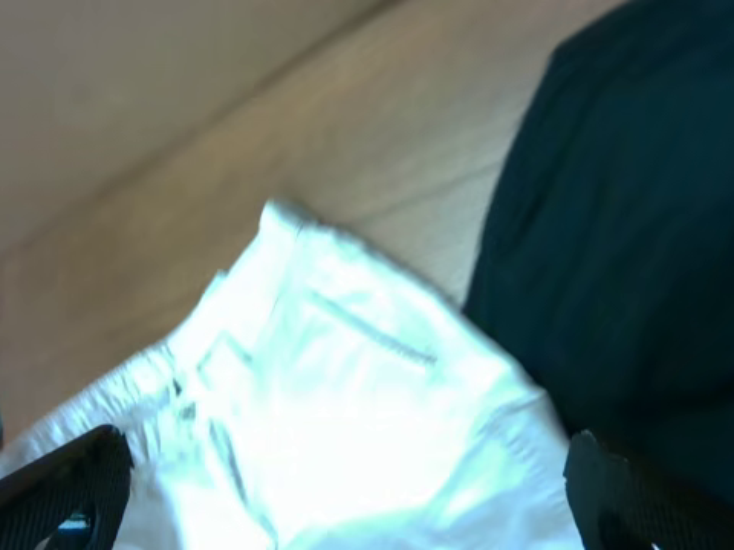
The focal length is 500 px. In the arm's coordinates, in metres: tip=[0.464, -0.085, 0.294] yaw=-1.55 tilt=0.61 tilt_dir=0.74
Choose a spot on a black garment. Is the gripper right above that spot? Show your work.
Black garment: pixel (655, 287)
Where the gripper would land: (518, 329)
Error right in the picture ≈ 0.084 m
Error up in the picture ≈ 0.030 m
Picture right, in the arm's axes = (cos(yaw), sin(yaw)) = (cos(-1.55), sin(-1.55)) = (0.021, -1.000)
Picture up, in the arm's axes = (-sin(yaw), cos(yaw)) = (1.000, 0.021)
Move = error right * picture right + error up * picture up = 0.084 * (0.021, -1.000) + 0.030 * (1.000, 0.021) = (0.032, -0.083) m
New position = tip + move = (0.464, -0.085) + (0.032, -0.083) = (0.496, -0.168) m
Length of the move = sqrt(0.032^2 + (-0.083)^2) = 0.089 m
Lined up (within 0.02 m)? 0.089 >= 0.02, so no
